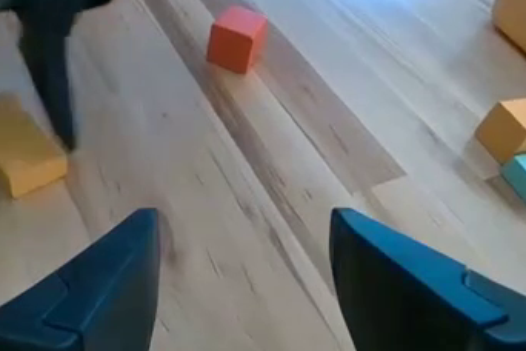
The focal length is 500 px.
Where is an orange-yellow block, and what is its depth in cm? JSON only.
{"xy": [14, 148], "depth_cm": 24.5}
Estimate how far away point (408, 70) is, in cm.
36.9
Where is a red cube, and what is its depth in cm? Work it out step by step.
Location: (237, 39)
Edge pixels: (226, 68), (246, 9)
Size in the image = √((246 - 226)² + (68 - 9)²) = 62 px
True size ≈ 4.2 cm
Distance from the camera = focal length × true size / size in the image = 500 × 4.2 / 62 = 33.9 cm
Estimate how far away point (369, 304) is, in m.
0.09
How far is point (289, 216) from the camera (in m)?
0.26
